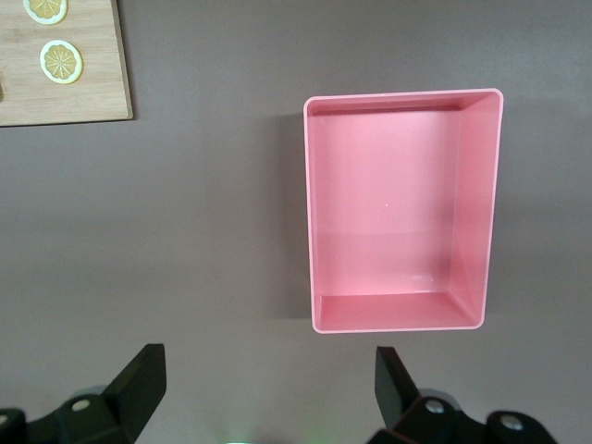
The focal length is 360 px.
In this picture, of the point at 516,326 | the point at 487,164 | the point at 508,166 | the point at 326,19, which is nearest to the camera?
the point at 487,164

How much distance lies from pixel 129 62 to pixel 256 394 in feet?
1.944

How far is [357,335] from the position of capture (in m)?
0.617

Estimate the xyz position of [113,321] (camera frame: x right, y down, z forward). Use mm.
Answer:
(-326, 172, 626)

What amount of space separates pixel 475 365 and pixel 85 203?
2.347ft

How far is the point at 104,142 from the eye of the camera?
1.815 ft

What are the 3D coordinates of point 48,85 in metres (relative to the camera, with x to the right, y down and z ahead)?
(-0.368, -0.203, 0.522)

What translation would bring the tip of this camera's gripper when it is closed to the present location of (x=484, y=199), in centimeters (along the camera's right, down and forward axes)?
(25.7, -9.2, 30.8)

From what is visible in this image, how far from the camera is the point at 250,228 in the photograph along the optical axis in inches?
22.77

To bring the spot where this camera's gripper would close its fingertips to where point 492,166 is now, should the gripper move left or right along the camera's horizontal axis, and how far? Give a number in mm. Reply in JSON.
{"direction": "right", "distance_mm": 256}

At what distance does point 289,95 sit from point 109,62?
0.264 metres

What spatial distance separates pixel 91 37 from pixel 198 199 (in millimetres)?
272

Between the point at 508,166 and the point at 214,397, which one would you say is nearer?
the point at 508,166

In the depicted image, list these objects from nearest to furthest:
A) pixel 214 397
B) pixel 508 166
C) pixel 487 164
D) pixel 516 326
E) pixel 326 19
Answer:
pixel 487 164, pixel 326 19, pixel 508 166, pixel 516 326, pixel 214 397

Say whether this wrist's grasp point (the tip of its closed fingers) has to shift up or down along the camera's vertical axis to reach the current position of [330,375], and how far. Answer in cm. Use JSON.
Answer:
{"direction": "down", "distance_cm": 21.1}

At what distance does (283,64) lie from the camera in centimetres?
51.8

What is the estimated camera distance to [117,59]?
0.511 m

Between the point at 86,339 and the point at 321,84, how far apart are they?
1.953ft

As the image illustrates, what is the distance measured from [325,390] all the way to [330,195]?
1.172 ft

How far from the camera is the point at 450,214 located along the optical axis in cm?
56.0

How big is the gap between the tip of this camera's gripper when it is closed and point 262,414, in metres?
0.584

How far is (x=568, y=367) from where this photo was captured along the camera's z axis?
615mm

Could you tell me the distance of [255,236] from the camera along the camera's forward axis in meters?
0.581

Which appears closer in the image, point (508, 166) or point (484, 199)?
point (484, 199)

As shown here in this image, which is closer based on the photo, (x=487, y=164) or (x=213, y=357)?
(x=487, y=164)

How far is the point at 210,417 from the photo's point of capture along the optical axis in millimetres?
669

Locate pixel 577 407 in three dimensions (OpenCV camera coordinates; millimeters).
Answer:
(497, 327, 633)
